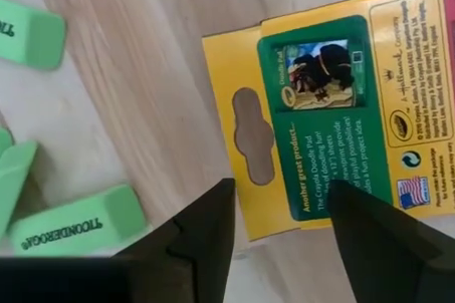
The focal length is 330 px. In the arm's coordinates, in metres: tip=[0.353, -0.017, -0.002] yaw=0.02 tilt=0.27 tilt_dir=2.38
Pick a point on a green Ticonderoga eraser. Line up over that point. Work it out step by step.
Green Ticonderoga eraser: pixel (86, 226)
Where the gripper would land: (284, 192)
Error right in the picture ≈ -0.077 m
Error up in the picture ≈ -0.020 m
Picture right, in the arm's axes = (cos(yaw), sin(yaw)) = (cos(0.02), sin(0.02)) = (1.000, 0.020)
Picture up, in the arm's axes = (-sin(yaw), cos(yaw)) = (-0.020, 1.000)
Move = error right * picture right + error up * picture up = -0.077 * (1.000, 0.020) + (-0.020) * (-0.020, 1.000) = (-0.077, -0.022) m
Goal = tip + move = (0.353, -0.017) + (-0.077, -0.022) = (0.276, -0.039) m
Length of the move = sqrt((-0.077)^2 + (-0.022)^2) = 0.080 m
Lined up before moving (within 0.02 m)? 0.080 >= 0.02, so no
